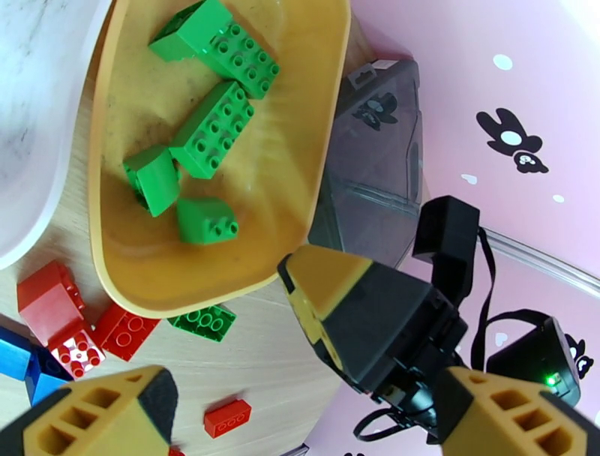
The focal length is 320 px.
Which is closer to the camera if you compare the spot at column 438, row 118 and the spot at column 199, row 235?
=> The spot at column 199, row 235
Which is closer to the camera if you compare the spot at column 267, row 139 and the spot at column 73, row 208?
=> The spot at column 73, row 208
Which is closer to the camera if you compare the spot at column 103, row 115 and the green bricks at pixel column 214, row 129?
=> The spot at column 103, row 115
